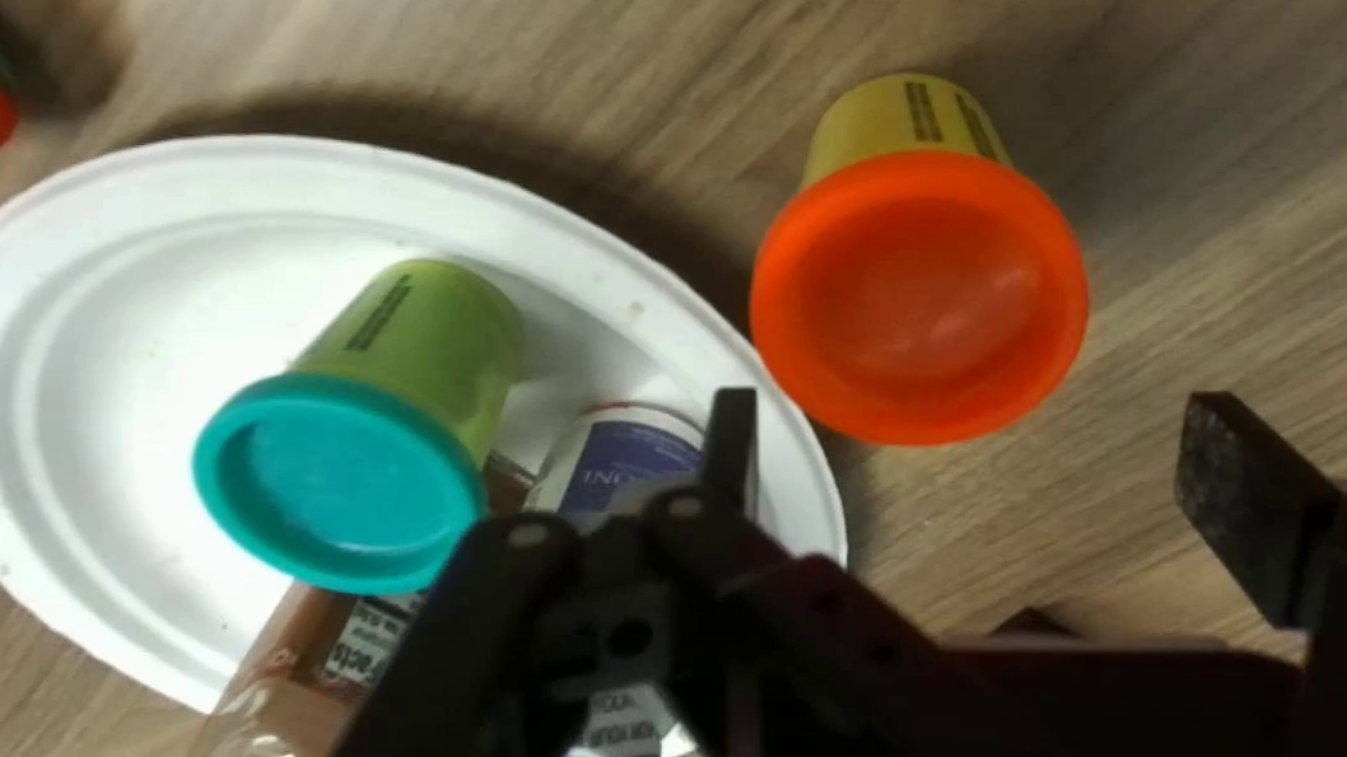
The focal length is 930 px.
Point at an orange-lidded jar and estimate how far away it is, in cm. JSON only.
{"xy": [919, 285], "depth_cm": 13.9}
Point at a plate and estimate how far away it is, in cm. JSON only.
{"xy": [97, 400], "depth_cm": 22.6}
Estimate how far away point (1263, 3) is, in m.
0.165
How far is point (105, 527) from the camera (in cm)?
24.6
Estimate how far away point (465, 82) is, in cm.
18.1
